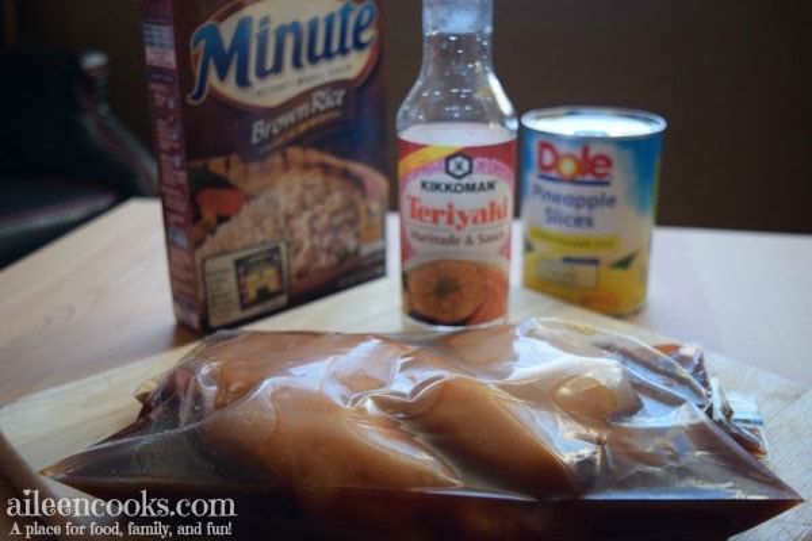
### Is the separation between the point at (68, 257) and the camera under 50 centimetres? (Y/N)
N

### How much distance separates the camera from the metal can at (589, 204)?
Close to 76.1 centimetres.

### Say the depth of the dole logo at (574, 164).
About 75.7 centimetres.

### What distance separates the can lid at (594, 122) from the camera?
Depth: 79.5 centimetres.

